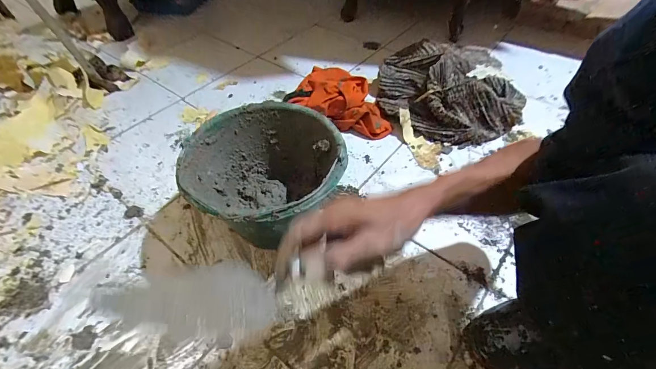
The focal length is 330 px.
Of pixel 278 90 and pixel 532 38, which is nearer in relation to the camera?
pixel 278 90

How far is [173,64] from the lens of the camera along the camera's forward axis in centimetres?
106.9

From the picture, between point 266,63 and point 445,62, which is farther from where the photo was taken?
point 266,63

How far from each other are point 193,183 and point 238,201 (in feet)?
0.505

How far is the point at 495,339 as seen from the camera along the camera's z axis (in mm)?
468

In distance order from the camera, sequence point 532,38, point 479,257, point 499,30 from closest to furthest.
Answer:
point 479,257 < point 532,38 < point 499,30

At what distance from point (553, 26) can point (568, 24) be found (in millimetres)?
44

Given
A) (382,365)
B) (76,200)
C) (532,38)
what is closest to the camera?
(382,365)

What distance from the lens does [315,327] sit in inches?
20.61

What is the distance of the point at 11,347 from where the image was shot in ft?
1.715

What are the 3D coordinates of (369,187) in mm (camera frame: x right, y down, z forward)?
(90, 6, 711)

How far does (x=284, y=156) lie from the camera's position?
68.0 centimetres

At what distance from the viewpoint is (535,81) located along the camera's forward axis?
0.954m

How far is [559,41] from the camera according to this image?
1.090 meters

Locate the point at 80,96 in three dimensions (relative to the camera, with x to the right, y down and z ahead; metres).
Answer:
(-0.713, -0.253, 0.939)

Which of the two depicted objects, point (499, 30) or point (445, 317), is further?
point (499, 30)

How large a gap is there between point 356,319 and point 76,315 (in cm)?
47.3

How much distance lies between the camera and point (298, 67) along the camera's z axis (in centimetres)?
106.8

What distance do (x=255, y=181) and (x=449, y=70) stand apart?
0.569m

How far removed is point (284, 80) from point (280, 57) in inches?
3.47

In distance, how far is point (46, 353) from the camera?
0.514 m

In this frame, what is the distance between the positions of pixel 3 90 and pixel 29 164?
0.432 meters

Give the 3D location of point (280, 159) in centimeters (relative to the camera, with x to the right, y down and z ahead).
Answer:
(-9.9, -5.3, 68.2)
